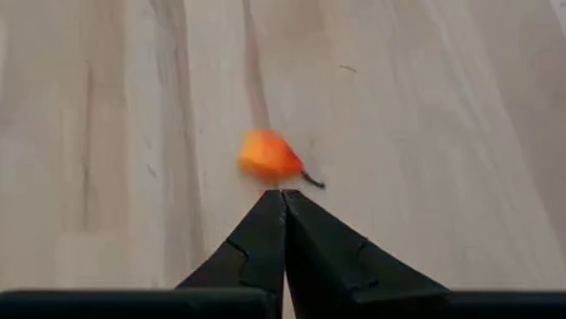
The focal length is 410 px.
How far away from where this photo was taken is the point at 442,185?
0.786 feet

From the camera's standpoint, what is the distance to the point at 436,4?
271mm

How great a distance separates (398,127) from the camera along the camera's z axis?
9.83 inches

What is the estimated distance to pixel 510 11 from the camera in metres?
0.267

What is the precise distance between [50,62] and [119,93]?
6.3cm

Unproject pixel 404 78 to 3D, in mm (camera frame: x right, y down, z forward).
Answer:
(75, -50, 258)

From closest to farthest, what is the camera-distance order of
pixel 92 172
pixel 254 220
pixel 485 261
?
pixel 254 220 → pixel 485 261 → pixel 92 172

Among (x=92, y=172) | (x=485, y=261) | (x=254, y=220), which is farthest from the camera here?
(x=92, y=172)

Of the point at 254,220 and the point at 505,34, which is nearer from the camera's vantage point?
the point at 254,220

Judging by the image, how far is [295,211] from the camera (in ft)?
0.299

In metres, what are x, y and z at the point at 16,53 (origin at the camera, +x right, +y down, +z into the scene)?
(-0.197, -0.078, 0.278)

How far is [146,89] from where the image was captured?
26.4cm

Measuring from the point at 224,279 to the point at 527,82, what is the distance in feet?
0.835

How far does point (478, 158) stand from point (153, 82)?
0.206 meters

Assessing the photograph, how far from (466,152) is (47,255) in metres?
0.256

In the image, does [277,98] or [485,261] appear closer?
[485,261]

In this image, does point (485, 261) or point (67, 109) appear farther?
point (67, 109)

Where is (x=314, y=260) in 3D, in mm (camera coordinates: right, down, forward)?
(5, 18, 74)

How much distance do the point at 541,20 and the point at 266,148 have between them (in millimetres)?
192

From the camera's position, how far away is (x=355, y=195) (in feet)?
0.787

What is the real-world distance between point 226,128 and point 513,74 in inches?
6.95

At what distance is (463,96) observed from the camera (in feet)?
0.831

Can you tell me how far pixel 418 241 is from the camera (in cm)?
23.2
